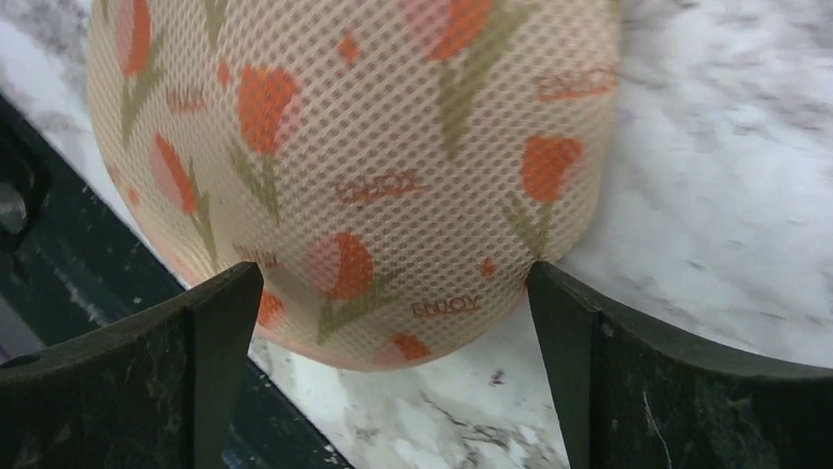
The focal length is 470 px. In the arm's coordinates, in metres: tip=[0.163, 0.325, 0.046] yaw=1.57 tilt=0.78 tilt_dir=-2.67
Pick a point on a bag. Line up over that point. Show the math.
Bag: at (353, 101)
Where the gripper would land: (391, 271)
Error right in the image ≈ 0.002 m
Error up in the image ≈ 0.052 m
Image right, in the arm's axes = (cos(yaw), sin(yaw)) = (cos(1.57), sin(1.57)) = (0.001, 1.000)
Image up, in the arm's axes = (-sin(yaw), cos(yaw)) = (-1.000, 0.001)
Move = error right * image right + error up * image up = 0.002 * (0.001, 1.000) + 0.052 * (-1.000, 0.001) = (-0.052, 0.002) m
New position = tip + move = (0.163, 0.325) + (-0.052, 0.002) = (0.111, 0.327) m
Length of the move = sqrt((-0.052)^2 + 0.002^2) = 0.052 m
Lined up to begin with (within 0.02 m)? 0.052 >= 0.02, so no
